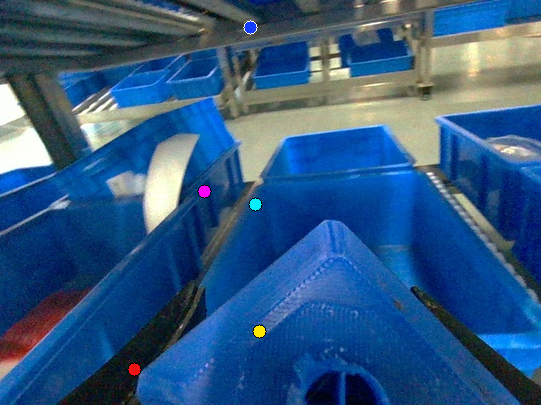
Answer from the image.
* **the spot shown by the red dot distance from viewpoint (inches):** 2.5
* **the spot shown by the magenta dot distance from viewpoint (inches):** 31.3
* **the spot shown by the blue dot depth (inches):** 34.5
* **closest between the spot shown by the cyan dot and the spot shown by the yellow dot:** spot shown by the yellow dot
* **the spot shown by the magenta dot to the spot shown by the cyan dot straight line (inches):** 8.4
